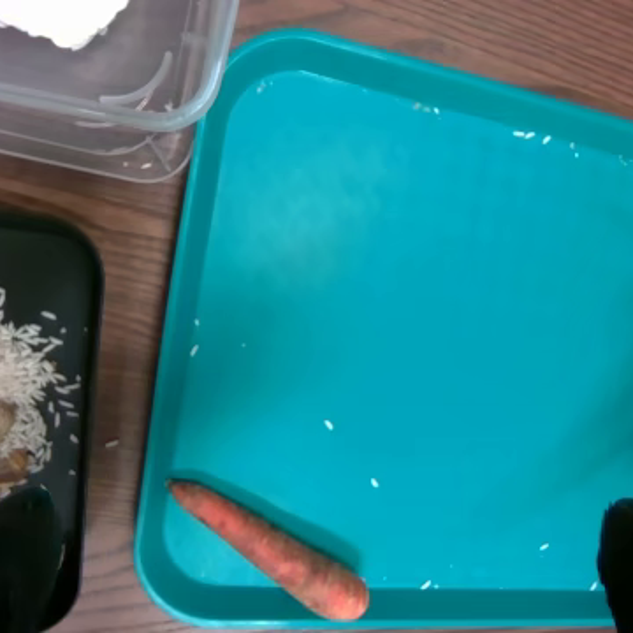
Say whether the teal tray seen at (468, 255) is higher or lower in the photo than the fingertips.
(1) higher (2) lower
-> (1)
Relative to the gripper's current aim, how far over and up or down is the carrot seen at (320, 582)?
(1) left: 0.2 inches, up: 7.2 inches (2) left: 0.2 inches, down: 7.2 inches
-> (2)
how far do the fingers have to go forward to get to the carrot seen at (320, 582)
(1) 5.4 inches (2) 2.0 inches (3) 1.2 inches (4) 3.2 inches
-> (1)
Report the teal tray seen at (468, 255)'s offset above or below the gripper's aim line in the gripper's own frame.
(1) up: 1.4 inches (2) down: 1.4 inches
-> (2)
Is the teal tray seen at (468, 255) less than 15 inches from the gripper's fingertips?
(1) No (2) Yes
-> (2)
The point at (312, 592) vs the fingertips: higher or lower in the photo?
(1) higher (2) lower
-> (2)
